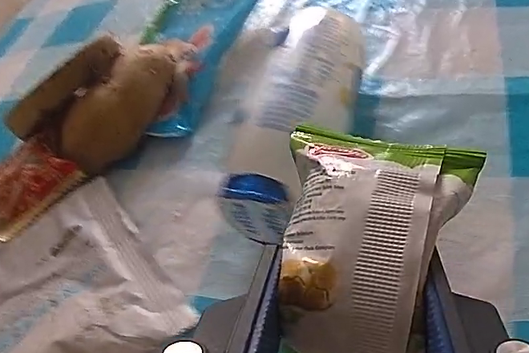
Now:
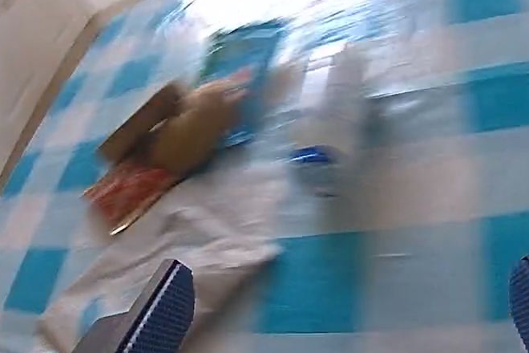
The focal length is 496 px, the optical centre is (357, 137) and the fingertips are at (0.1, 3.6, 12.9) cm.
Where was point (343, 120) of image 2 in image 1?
[314, 134]
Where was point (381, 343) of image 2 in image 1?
out of view
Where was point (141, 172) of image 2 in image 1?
[40, 161]
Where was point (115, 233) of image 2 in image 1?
[2, 240]
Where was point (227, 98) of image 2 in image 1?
[173, 68]
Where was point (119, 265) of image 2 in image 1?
out of view
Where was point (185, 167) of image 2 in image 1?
[102, 159]
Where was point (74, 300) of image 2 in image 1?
out of view
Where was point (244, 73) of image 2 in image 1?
[203, 35]
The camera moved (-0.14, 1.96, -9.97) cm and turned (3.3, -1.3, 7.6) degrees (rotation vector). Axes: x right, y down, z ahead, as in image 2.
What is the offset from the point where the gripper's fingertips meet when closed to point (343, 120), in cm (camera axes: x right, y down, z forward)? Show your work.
In image 1: (314, 134)
Lens distortion: small
Corrected for the turn = (314, 134) rotated by (-3.3, 1.3, -7.6) degrees = (327, 167)
Disparity in y = 167 - 120 = 47 px
Pixels from centre = 167 - 137 = 30 px
Depth = (focal length · move down - pixels from centre · move ahead) / disparity = (496 · 1.96 - 30 · (-9.97)) / 47 = (972.16 - (-299.1)) / 47 = 1271.26 / 47 = 27.0 cm
Right of the camera = (x - centre x) · depth / focal length = (343 - 357) · 27.0 / 496 = -0.8 cm
Down from the camera = (y - centre y) · depth / focal length = (120 - 137) · 27.0 / 496 = -0.9 cm
From the fingertips = (right, down, depth) - fingertips = (-0.8, -0.9, 27.0) - (0.1, 3.6, 12.9) = (-0.9, -4.5, 14.1) cm
Between the fingers? no
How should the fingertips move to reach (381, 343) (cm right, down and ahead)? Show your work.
In image 1: out of view, so can't triangulate
Depth by eye ≈ 21.0 cm
Right of the camera ≈ 1.1 cm
Down from the camera ≈ 9.3 cm
From the fingertips = (right, down, depth) - fingertips = (1.1, 9.3, 21.0) - (0.1, 3.6, 12.9) = (1.0, 5.7, 8.1) cm
Between the fingers? no
